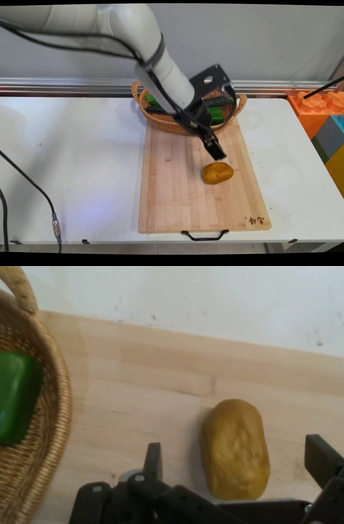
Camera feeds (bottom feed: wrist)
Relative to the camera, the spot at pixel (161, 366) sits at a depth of 352 mm.
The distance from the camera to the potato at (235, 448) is 275 mm.
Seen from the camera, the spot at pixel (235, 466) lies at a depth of 269 mm.
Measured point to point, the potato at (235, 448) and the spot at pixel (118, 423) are 123 mm apart.
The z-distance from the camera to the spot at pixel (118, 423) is 331 mm.
